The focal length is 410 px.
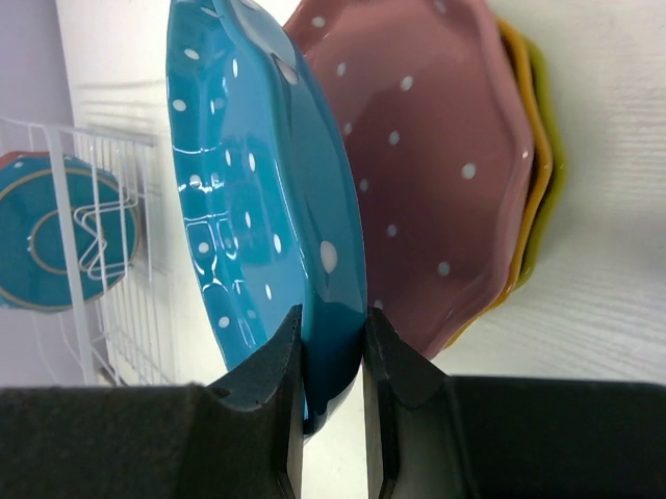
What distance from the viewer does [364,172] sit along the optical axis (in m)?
0.210

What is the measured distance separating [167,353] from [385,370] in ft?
1.918

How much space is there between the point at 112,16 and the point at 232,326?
50.5 cm

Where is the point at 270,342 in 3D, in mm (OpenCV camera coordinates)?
(-18, 23, 106)

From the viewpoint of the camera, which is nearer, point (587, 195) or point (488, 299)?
point (488, 299)

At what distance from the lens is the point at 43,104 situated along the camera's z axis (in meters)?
0.715

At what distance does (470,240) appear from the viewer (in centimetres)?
16.5

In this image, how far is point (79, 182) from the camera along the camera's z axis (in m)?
0.470

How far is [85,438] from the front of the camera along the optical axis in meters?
0.032

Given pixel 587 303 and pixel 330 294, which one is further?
pixel 587 303

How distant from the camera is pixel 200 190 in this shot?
249 millimetres

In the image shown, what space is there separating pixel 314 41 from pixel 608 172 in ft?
0.522

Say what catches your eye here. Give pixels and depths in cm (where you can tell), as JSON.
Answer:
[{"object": "orange plate", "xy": [540, 175], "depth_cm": 15.2}, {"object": "yellow-green plate", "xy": [559, 160]}]

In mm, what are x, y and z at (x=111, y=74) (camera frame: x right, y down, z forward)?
(-312, -246, 559)

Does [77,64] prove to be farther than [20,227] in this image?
Yes

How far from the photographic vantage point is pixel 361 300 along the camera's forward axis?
0.401ft

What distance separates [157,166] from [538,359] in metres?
0.469

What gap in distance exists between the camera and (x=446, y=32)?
0.543 feet
